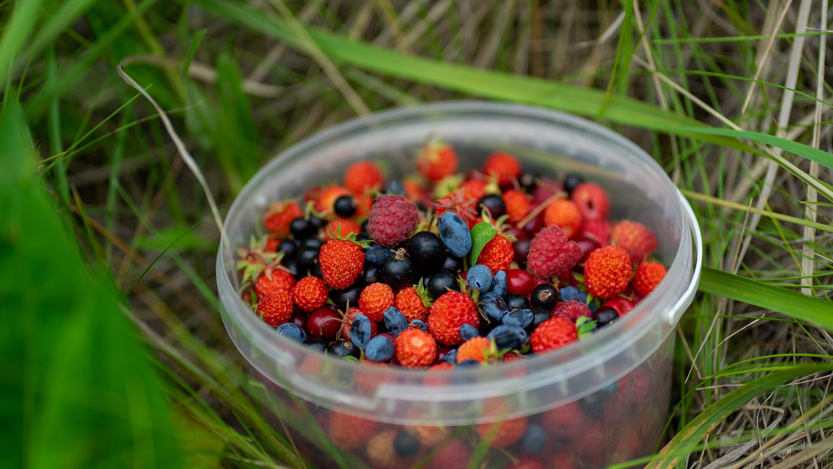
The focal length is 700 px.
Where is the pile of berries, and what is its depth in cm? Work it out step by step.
Pixel: (446, 263)
Opposite edges: (237, 267), (660, 263)
Apparent span = √((660 - 237)² + (267 - 263)²) = 423 px
Physical span ≈ 12.4 cm
Depth = focal length × physical span / apparent span = 700 × 12.4 / 423 = 20.5 cm
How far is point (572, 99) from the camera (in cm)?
24.3
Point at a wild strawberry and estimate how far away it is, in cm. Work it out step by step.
Pixel: (341, 261)
Opposite edges: (335, 288), (348, 235)
Apparent span = √((348 - 335)² + (288 - 235)²) = 55 px
Physical span ≈ 1.6 cm
Depth = focal length × physical span / apparent span = 700 × 1.6 / 55 = 20.4 cm
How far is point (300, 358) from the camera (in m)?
0.170
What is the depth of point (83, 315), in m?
0.136
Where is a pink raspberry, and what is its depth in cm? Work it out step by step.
Pixel: (552, 253)
Opposite edges: (528, 266), (574, 241)
Apparent span = √((574 - 528)² + (266 - 241)²) = 52 px
Physical span ≈ 1.5 cm
Depth = focal length × physical span / apparent span = 700 × 1.5 / 52 = 20.2 cm
